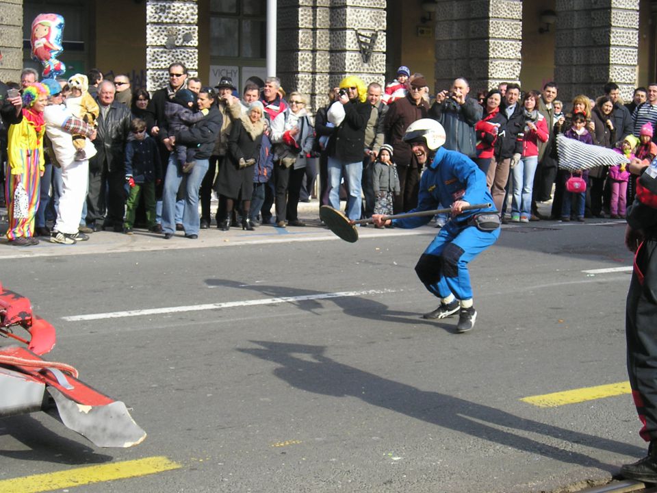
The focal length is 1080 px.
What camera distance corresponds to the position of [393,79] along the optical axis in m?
25.8

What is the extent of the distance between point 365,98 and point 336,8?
17.9ft

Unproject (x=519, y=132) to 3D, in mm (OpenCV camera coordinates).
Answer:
(2647, -1577, 14953)

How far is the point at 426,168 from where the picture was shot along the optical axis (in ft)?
28.6

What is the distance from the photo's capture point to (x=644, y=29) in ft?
98.2

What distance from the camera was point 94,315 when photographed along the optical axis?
27.5 feet

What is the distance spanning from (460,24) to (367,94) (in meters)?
7.48

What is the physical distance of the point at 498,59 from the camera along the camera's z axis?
2078cm

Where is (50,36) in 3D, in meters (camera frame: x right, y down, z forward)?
(-3.50, -2.65, 13.63)

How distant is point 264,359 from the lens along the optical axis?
281 inches

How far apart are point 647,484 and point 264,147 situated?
9284 mm

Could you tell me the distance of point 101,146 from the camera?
12.9 meters

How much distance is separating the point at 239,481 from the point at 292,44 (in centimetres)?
1533

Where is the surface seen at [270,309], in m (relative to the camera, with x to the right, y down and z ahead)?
(-0.47, 0.51, 8.77)

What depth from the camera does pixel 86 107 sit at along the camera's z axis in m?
12.5

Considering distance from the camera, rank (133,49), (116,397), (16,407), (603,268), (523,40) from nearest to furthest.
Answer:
1. (16,407)
2. (116,397)
3. (603,268)
4. (133,49)
5. (523,40)

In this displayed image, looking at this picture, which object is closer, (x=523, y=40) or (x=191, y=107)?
(x=191, y=107)

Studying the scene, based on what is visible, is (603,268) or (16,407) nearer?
(16,407)

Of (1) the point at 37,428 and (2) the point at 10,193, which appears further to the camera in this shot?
(2) the point at 10,193

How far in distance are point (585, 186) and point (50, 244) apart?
7.65 m

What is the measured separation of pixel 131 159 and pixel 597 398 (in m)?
7.89

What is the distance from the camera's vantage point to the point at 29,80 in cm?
1226

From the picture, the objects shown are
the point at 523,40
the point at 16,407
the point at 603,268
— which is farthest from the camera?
the point at 523,40
